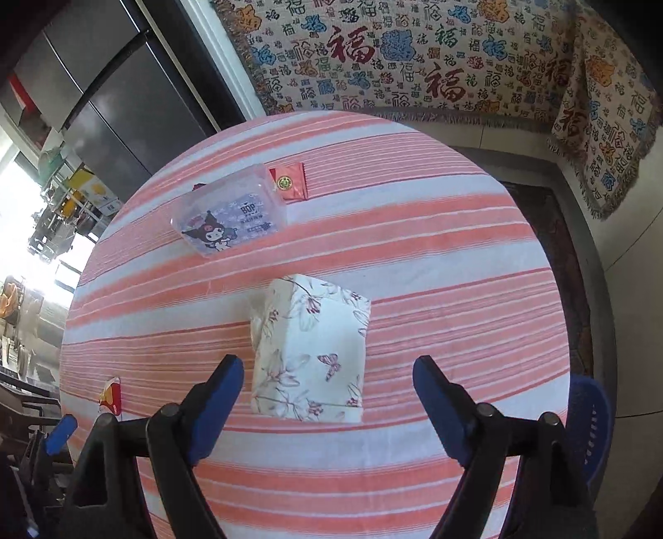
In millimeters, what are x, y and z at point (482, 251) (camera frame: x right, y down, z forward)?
(123, -28, 173)

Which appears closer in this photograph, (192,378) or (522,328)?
(522,328)

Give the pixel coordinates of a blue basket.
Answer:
(591, 427)

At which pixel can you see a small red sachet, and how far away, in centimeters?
(288, 181), 22.1 centimeters

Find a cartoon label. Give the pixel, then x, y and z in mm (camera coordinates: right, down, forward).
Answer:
[232,216], at (-75, -56, 189)

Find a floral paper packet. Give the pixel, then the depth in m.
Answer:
[311,348], 0.136 m

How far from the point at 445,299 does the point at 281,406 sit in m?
0.128

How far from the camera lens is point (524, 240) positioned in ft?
0.550

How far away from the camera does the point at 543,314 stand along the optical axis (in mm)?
141

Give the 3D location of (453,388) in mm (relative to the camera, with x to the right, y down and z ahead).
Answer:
(48, 38, 82)

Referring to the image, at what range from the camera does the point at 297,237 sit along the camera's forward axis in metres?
0.216

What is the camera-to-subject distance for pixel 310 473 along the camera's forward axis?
0.136 meters

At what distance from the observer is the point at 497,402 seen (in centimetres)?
12.8

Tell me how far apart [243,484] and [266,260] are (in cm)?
18.4

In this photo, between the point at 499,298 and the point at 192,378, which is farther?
the point at 192,378

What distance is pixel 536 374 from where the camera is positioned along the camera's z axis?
126mm

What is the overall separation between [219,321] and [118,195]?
146.4 cm

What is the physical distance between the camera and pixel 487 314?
154 mm

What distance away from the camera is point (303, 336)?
0.447 feet

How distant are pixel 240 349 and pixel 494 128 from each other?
913mm

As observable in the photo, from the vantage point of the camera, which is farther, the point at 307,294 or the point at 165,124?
the point at 165,124
